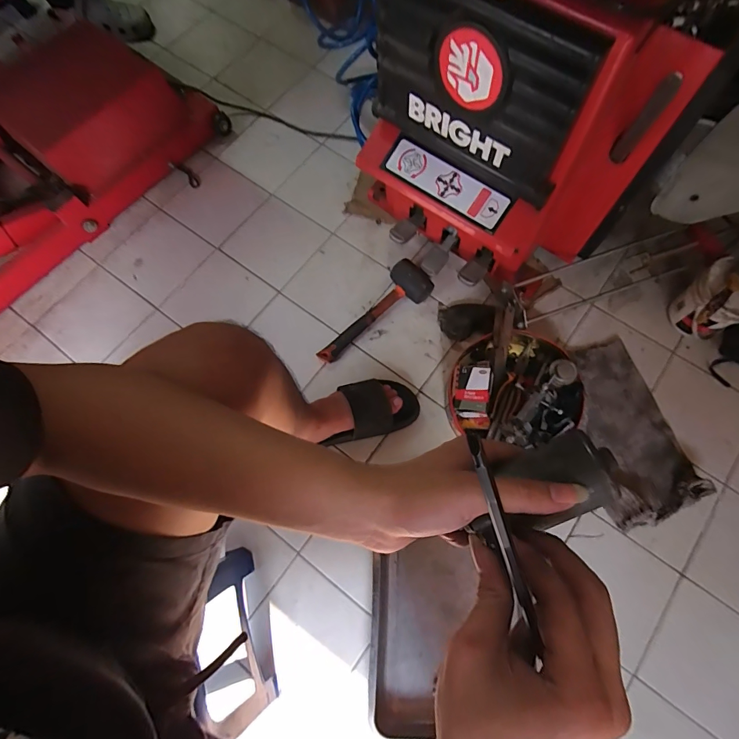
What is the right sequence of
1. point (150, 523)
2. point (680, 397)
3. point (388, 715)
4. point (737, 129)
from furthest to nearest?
point (680, 397)
point (388, 715)
point (737, 129)
point (150, 523)

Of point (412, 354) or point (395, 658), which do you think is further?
point (412, 354)

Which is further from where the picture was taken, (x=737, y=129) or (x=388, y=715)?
(x=388, y=715)

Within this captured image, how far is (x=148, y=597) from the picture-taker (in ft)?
1.25

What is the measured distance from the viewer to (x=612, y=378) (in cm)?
81.2

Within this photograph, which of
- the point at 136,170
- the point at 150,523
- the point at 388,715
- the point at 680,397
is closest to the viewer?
the point at 150,523

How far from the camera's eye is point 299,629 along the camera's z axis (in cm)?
70.6

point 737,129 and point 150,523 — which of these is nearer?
point 150,523

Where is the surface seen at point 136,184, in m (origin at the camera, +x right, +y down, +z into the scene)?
(-0.555, -0.443, 1.009)

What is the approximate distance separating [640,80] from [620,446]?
2.029 ft

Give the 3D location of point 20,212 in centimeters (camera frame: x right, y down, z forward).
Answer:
(-72.7, -32.6, 89.1)

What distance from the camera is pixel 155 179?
1.02m

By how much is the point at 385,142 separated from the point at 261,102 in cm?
55.9

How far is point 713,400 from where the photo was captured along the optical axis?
791mm

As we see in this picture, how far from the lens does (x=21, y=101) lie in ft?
3.56

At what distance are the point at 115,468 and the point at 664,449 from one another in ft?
2.97

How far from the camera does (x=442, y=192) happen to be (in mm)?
706

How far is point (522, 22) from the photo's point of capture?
46.4 centimetres

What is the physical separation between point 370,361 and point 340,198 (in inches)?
16.40

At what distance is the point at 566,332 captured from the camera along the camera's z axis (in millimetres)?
865

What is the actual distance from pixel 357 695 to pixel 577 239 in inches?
36.58

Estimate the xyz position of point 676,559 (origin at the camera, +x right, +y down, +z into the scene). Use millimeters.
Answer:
(577, 359, 706)

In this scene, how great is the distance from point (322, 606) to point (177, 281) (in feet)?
2.51
